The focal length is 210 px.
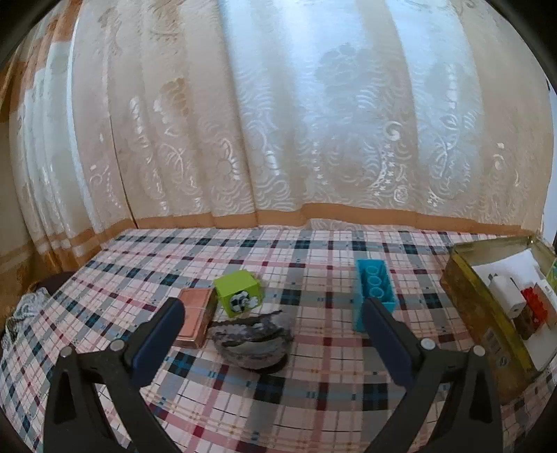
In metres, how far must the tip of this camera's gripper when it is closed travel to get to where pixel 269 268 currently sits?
0.14

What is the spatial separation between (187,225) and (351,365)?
380 millimetres

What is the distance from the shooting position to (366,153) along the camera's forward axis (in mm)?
278

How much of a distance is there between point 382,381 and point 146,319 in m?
0.25

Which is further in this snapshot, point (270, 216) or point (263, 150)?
point (270, 216)

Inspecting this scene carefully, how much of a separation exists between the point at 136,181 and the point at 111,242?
6.38 inches

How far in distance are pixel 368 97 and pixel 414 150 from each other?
104mm

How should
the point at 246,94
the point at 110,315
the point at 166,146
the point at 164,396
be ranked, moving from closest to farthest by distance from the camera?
the point at 164,396
the point at 110,315
the point at 246,94
the point at 166,146

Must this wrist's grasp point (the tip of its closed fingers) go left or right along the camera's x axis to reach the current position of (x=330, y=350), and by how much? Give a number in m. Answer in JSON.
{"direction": "right", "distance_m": 0.051}

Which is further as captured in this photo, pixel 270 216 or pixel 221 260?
pixel 270 216

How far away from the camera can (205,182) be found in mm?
356

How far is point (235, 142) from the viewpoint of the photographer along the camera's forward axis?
300mm

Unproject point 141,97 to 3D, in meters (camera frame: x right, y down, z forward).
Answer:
(-0.245, -0.262, 0.276)

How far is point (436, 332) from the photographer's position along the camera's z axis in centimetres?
14.8

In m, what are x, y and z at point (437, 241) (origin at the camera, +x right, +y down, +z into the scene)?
(0.277, 0.005, 0.278)

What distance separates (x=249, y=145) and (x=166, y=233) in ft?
0.82

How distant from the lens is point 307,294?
0.744 feet

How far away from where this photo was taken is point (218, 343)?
0.14 meters

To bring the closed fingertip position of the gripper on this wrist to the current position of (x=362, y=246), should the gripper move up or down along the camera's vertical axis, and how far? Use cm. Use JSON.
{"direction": "up", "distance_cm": 2.2}

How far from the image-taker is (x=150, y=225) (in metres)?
0.43

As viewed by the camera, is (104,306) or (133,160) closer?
(104,306)

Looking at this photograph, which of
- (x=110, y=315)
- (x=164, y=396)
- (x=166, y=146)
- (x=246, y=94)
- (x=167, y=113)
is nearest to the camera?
(x=164, y=396)

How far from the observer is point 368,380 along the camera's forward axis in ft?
0.42

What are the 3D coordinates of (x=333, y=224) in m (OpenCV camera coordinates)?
(0.105, -0.025, 0.358)

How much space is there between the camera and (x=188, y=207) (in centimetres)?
39.0

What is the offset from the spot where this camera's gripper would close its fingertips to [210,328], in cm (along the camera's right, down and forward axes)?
(-5.1, 4.1, 3.1)

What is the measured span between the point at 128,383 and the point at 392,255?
309 mm
